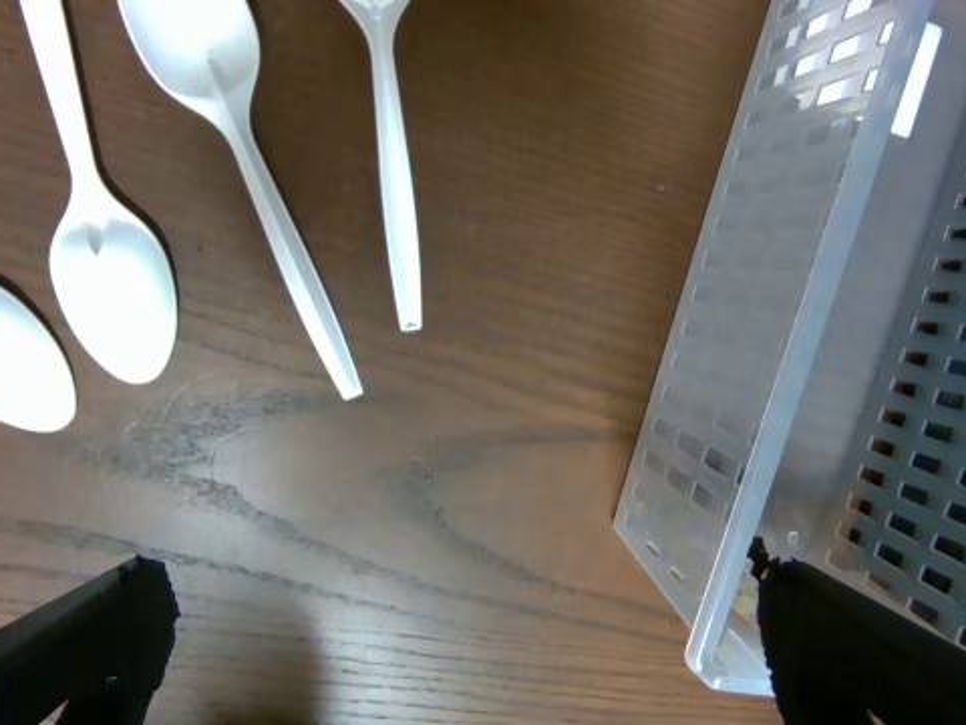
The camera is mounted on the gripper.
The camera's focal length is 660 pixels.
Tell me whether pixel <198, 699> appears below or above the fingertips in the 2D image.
Pixel <198, 699> appears below the fingertips in the 2D image.
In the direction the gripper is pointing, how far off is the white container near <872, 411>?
About 180 millimeters.
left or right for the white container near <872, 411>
It's right for the white container near <872, 411>.
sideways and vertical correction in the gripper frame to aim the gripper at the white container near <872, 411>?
Move 185 millimeters to the right and 75 millimeters down.
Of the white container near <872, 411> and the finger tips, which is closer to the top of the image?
The white container near <872, 411> is closer to the top edge than the finger tips.
